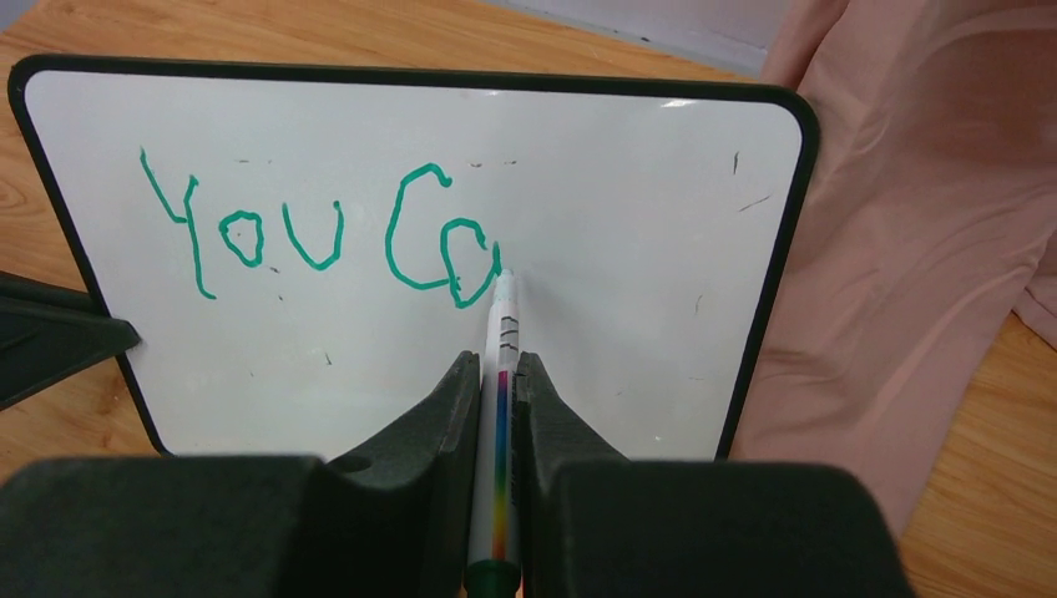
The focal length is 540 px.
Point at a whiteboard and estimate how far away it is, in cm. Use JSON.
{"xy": [390, 181], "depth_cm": 20.2}
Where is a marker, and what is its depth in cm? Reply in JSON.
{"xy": [494, 563], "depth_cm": 8.2}
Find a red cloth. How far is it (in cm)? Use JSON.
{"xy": [923, 254], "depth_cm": 27.6}
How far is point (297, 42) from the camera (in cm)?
46.9
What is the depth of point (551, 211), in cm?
20.0
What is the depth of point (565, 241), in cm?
20.4
